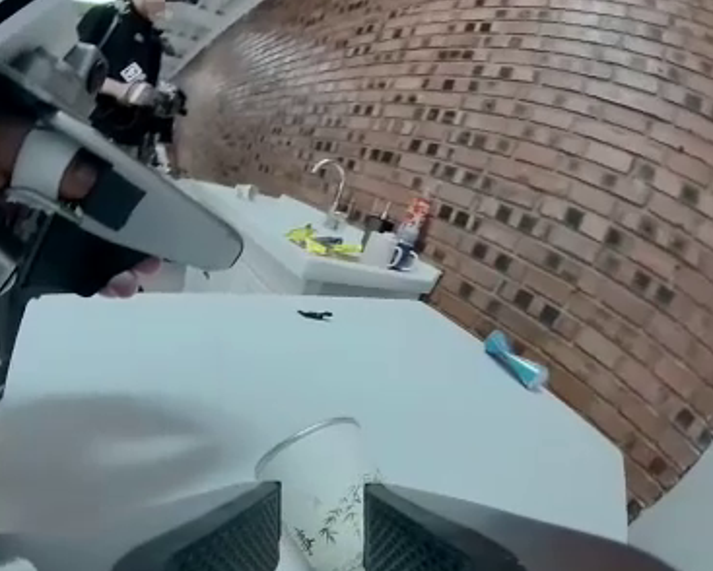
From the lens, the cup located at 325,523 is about 0.109 m away.
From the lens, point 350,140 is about 1.228 m away.
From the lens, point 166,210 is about 0.103 m away.
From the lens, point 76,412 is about 0.139 m away.
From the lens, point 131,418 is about 0.159 m away.
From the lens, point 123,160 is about 0.085 m away.
